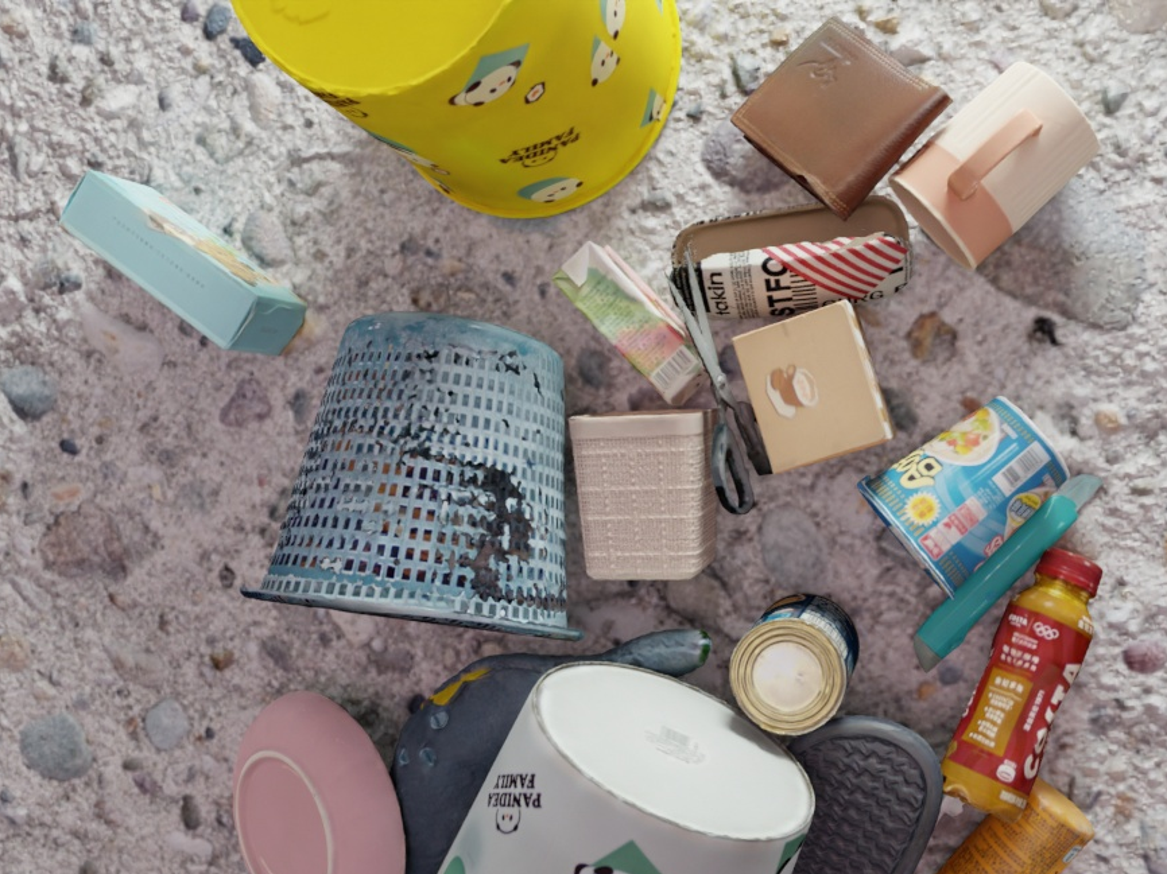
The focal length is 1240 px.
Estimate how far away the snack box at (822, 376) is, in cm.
81.4
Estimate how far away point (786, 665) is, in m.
0.78
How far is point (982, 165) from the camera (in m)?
0.73
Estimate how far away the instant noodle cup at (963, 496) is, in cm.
80.0
